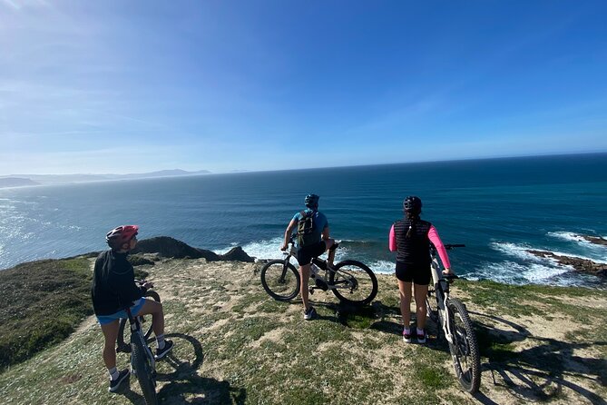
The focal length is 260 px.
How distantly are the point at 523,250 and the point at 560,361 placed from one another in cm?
3607

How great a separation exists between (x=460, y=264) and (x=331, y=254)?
1137 inches

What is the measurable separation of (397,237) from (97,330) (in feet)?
30.5

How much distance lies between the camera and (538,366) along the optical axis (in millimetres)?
5039

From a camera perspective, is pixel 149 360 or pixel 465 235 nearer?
pixel 149 360

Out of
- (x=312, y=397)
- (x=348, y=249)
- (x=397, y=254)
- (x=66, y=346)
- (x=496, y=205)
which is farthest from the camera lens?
(x=496, y=205)

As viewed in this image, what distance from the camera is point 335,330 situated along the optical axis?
662 centimetres

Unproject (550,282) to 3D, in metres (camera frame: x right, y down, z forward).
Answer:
(22.91, 7.45, 24.11)

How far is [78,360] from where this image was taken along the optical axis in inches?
262

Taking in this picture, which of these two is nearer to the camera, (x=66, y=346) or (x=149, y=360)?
(x=149, y=360)

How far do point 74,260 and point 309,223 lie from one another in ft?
68.1

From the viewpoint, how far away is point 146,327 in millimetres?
7723

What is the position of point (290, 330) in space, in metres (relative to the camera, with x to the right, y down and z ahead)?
(-0.33, 3.34, 6.81)

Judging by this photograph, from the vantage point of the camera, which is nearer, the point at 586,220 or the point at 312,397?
the point at 312,397

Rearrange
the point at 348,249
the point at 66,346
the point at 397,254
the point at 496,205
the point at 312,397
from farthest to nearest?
1. the point at 496,205
2. the point at 348,249
3. the point at 66,346
4. the point at 397,254
5. the point at 312,397

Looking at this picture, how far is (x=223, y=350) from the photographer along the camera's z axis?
6.23 m

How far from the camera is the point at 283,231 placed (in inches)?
2007

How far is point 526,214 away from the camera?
49.0m

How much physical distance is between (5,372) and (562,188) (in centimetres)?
11050

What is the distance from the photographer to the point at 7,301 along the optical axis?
35.1 ft

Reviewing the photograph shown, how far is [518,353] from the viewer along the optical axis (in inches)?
213

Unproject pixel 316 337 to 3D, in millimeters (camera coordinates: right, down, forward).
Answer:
(312, 3309, 6379)

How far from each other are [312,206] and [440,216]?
52.2m
